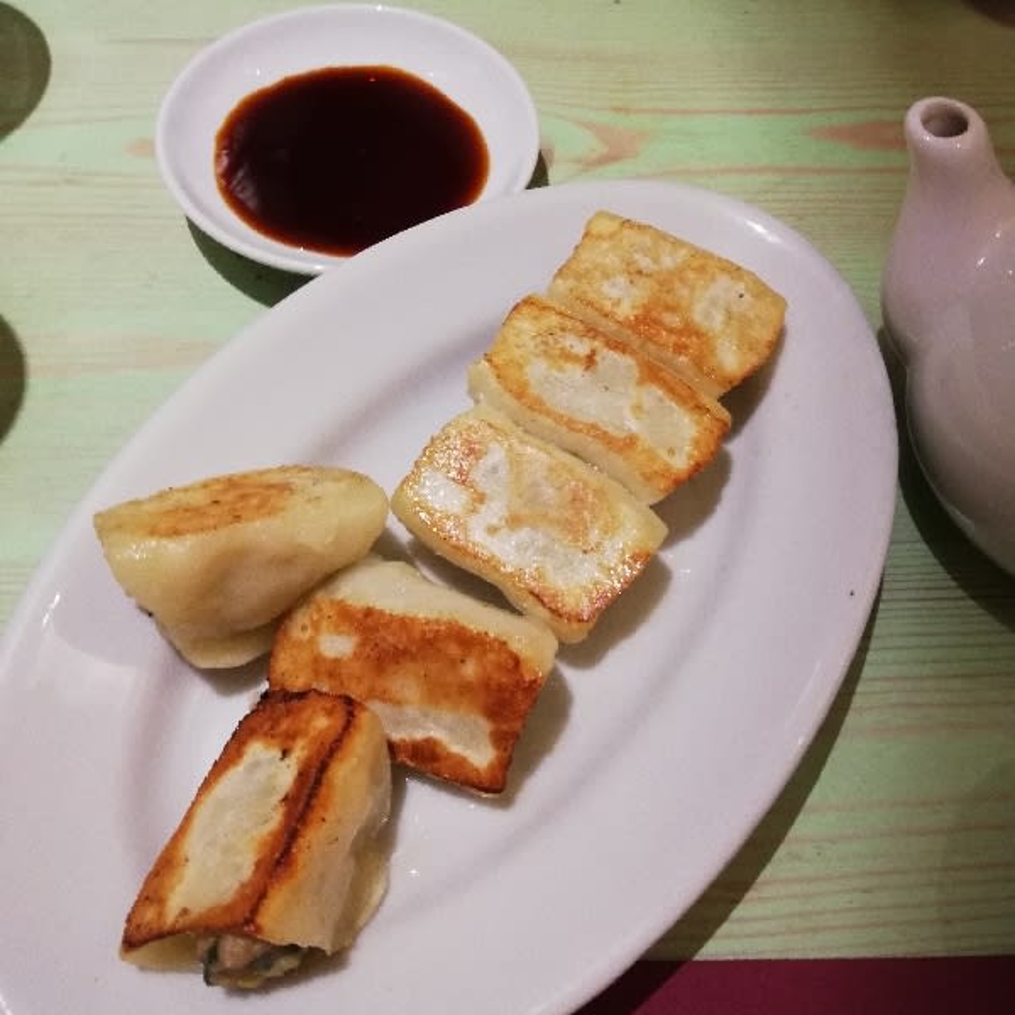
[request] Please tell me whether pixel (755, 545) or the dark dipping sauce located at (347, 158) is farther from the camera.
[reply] the dark dipping sauce located at (347, 158)
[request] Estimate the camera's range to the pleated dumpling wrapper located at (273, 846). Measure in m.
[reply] 0.322 meters
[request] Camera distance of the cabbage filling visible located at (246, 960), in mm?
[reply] 319 millimeters
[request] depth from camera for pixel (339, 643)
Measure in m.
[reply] 0.356 meters
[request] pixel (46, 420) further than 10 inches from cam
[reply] yes
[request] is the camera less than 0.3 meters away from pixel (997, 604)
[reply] no
